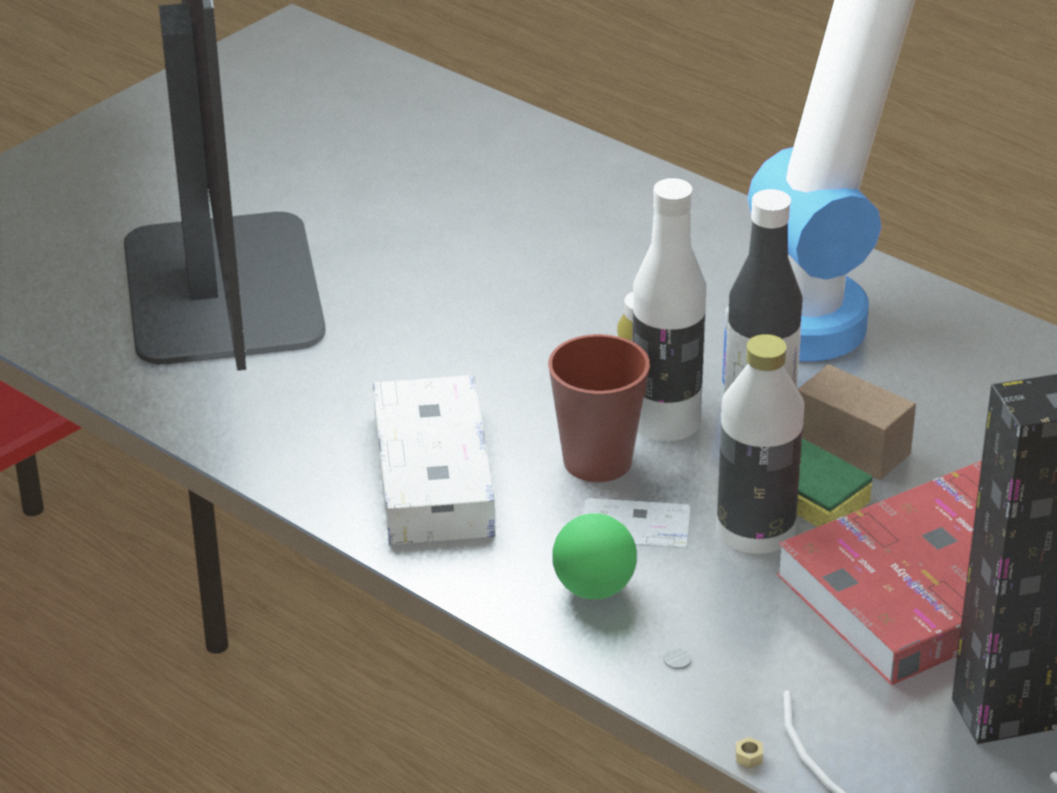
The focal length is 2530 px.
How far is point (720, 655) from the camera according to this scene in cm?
191.8

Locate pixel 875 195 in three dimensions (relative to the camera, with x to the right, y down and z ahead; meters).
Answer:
(0.540, -0.314, 3.940)

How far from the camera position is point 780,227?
6.580ft

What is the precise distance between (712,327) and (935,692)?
49.5cm

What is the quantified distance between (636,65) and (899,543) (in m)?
2.40

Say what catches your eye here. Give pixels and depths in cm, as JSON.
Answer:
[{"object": "box", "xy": [857, 421], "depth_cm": 207.0}, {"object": "bottle", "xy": [760, 452], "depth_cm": 195.3}]

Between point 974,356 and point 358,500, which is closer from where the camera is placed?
point 358,500

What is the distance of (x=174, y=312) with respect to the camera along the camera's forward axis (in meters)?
2.27

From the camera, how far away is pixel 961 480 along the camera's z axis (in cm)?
203.4

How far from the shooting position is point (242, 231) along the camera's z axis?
2.38 meters

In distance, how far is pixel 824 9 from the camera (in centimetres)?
443.2

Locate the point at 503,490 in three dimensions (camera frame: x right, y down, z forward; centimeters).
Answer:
(-2.1, 7.7, 208.1)

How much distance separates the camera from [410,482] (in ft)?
6.66

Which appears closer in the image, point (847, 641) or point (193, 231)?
point (847, 641)

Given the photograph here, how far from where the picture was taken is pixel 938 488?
2026mm

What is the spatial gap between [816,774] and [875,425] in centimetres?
35.9

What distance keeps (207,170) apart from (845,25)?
1.879 feet

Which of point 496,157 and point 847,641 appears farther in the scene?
point 496,157
